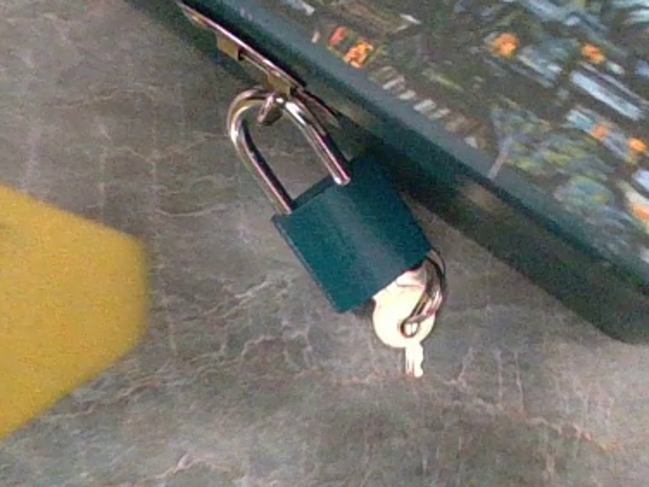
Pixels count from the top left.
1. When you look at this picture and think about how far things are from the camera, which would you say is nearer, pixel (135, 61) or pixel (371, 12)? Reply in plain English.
Between pixel (135, 61) and pixel (371, 12), the one closer to the camera is pixel (371, 12).
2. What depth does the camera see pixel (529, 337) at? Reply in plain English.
Pixel (529, 337) lies at roughly 5.7 inches from the camera.
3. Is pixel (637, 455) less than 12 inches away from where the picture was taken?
yep
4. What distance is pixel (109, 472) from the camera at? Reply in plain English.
From the viewpoint of this photo, pixel (109, 472) is 6.4 inches away.
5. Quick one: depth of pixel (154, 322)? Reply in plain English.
Seen from the camera, pixel (154, 322) lies at a depth of 6.5 inches.
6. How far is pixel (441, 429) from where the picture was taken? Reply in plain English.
Looking through the camera, pixel (441, 429) is about 5.8 inches away.
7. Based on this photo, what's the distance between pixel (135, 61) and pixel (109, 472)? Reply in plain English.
Taking depth into account, pixel (135, 61) and pixel (109, 472) are 4.1 inches apart.
